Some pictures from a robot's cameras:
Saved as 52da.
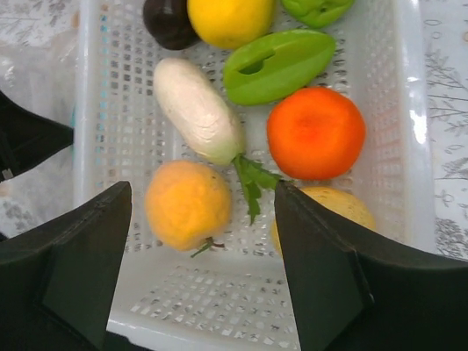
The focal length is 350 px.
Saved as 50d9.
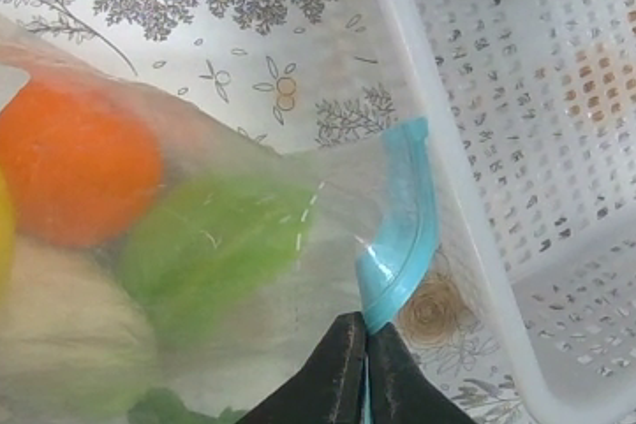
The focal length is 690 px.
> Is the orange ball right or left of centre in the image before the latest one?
Right
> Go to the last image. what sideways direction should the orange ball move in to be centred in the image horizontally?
Right
